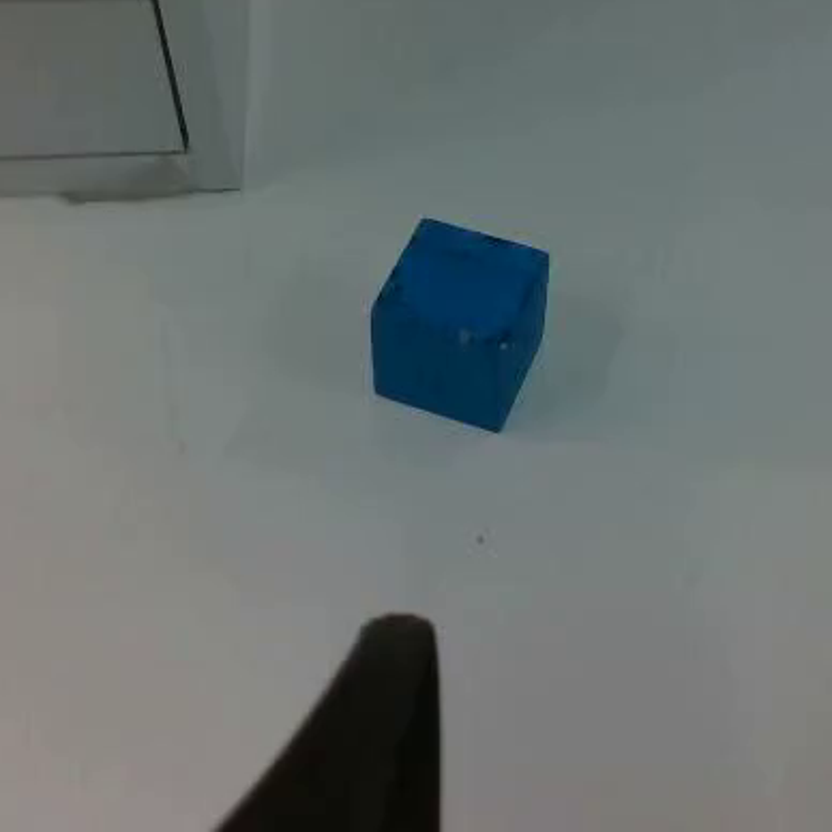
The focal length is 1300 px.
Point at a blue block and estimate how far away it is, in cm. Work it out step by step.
Location: (459, 324)
Opposite edges: (430, 410), (485, 234)
Size in the image = √((485 − 430)² + (410 − 234)²) = 184 px
True size ≈ 6.7 cm
Distance = focal length × true size ÷ size in the image = 1300 × 6.7 ÷ 184 = 47.3 cm
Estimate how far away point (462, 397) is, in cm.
46.7
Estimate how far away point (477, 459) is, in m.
0.468
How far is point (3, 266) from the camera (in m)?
0.523
